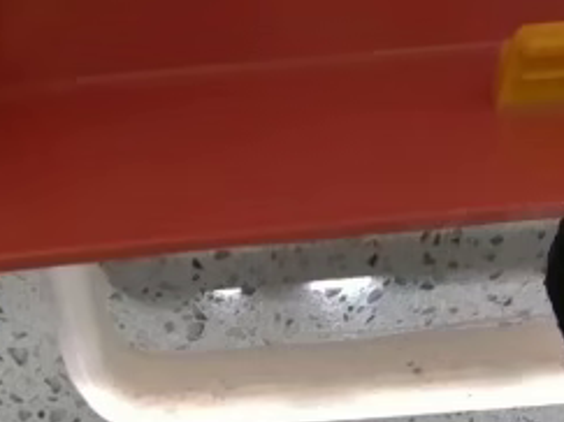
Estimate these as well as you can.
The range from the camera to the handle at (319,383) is 0.129 meters.
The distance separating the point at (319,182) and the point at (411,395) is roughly 0.056 meters.
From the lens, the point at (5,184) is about 0.095 meters away.
